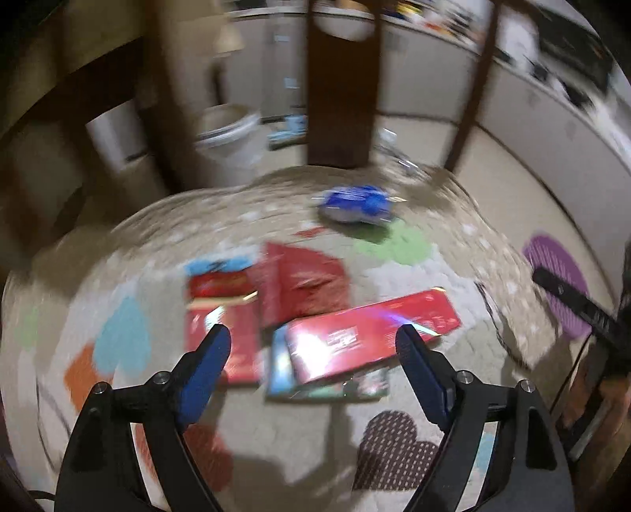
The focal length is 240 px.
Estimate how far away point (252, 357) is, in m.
0.16
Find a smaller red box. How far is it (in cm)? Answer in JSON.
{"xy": [221, 310], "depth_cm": 17.6}
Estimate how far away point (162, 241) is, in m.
0.24
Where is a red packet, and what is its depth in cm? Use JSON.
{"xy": [301, 284], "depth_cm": 17.3}
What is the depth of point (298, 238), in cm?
25.6
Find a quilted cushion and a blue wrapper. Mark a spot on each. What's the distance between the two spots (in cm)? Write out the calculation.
Quilted cushion: at (394, 244), depth: about 25.2 cm
Blue wrapper: at (357, 203), depth: about 24.1 cm
Gap in the image plane: about 6.0 cm
Depth gap = 25.2 - 24.1 = 1.1 cm
Distance = sqrt(gap in the image plane^2 + depth gap^2) = sqrt(6.0^2 + 1.1^2) = 6.1 cm
